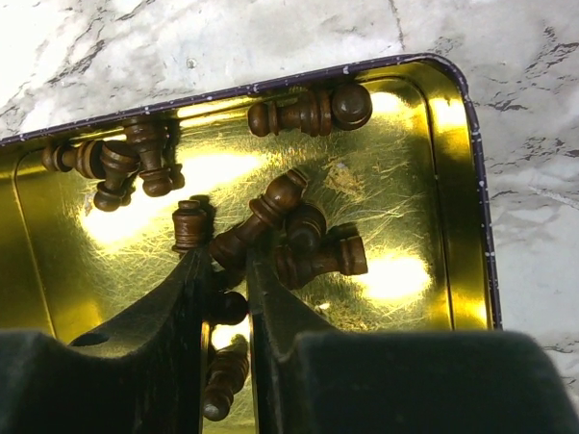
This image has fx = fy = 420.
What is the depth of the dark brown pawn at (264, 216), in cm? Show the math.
Physical size ~ 4.5 cm
Edges: (219, 263), (304, 176)
Size in the image = sqrt((304 - 219)**2 + (263 - 176)**2) = 122 px
Distance = focal length * physical size / size in the image = 420 * 4.5 / 122 = 15.5 cm
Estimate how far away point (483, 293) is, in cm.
10.9
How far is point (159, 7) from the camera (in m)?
0.160
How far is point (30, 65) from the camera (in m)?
0.175
